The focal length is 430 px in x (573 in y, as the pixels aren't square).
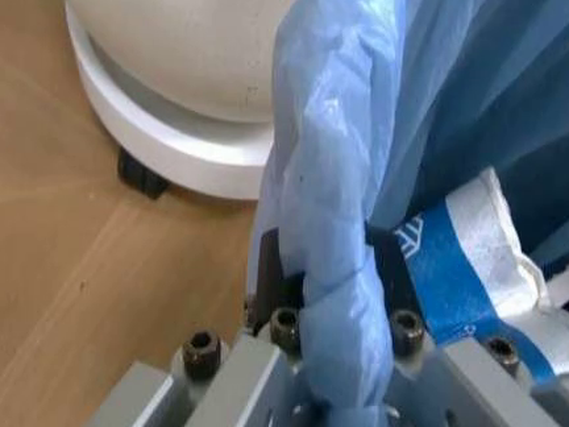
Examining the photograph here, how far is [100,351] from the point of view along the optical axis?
417mm

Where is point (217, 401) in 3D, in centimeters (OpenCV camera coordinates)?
(-1.2, 2.5, 7.5)

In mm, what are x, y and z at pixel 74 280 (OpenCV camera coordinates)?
(-217, 52, 440)

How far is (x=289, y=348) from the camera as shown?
0.308ft

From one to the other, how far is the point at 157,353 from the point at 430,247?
1.025ft

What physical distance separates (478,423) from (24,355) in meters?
0.45

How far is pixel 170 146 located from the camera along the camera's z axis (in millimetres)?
398

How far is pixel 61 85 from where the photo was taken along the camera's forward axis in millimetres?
531

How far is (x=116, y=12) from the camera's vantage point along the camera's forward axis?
0.31 meters

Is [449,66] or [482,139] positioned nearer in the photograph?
[449,66]

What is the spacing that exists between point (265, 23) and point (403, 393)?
233 millimetres

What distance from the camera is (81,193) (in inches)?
18.83

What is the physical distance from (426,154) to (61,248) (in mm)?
395

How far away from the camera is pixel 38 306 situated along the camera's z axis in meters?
0.43

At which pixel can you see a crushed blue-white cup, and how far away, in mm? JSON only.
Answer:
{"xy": [487, 274], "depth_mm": 186}

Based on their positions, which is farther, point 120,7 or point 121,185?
point 121,185

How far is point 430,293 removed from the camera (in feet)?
0.63

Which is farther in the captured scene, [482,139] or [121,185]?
[121,185]
